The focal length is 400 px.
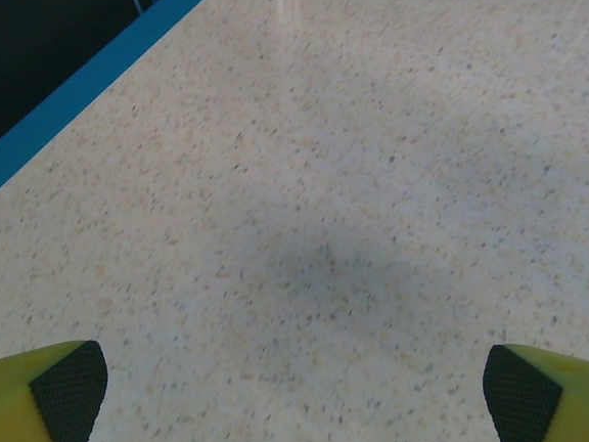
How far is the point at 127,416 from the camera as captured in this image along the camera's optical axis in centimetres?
19.7

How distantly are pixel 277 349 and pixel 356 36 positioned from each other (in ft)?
0.82

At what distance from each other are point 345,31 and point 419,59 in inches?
2.62

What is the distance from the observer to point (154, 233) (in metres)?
0.25

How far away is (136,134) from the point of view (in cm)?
28.6

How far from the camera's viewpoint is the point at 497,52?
11.88 inches

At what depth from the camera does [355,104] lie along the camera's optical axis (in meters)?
0.29

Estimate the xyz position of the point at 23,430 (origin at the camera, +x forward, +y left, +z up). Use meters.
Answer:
(0.067, 0.046, -0.036)

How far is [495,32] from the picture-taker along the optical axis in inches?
12.31

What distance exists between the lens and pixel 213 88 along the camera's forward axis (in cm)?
30.3

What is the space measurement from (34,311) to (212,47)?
234 millimetres

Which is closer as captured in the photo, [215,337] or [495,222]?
[215,337]

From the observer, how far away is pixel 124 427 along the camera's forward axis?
0.20m

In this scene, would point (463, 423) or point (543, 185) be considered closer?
point (463, 423)

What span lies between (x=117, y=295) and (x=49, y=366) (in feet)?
0.54

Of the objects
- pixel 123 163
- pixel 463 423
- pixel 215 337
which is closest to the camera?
pixel 463 423

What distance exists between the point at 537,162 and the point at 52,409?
0.915 ft

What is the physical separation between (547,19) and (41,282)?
413 millimetres

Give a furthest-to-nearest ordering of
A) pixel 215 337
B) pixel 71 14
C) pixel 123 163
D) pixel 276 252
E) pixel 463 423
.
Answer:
pixel 71 14
pixel 123 163
pixel 276 252
pixel 215 337
pixel 463 423

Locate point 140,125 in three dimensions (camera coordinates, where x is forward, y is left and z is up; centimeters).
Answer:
(29.0, 11.3, 7.0)

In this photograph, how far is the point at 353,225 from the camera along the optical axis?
241 mm

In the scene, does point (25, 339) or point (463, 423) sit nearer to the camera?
point (463, 423)

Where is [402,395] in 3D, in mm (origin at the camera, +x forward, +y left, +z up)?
(195, -53, -85)
